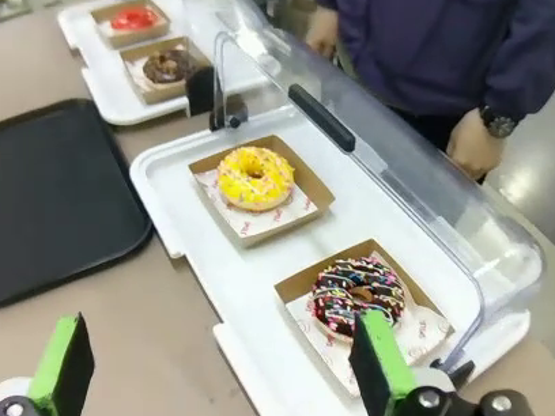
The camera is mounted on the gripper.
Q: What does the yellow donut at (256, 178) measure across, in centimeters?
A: Somewhere near 9.0 cm.
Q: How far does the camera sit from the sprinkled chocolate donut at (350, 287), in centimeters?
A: I'd estimate 47.2 cm.
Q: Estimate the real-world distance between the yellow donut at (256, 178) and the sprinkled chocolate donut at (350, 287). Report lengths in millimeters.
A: About 198 mm.
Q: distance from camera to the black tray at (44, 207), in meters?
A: About 0.596 m from the camera.
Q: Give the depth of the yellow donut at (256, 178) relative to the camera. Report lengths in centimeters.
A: Around 61.3 cm.
